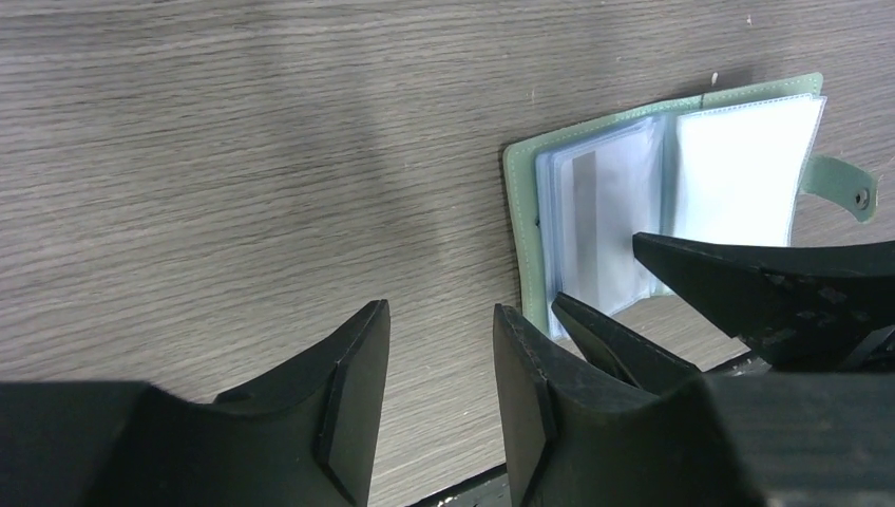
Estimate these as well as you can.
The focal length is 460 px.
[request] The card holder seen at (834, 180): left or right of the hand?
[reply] Measured against the claw, the card holder seen at (834, 180) lies right.
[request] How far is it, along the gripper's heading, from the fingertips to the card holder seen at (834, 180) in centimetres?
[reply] For the fingertips to be even with the card holder seen at (834, 180), the arm must advance 8.2cm.
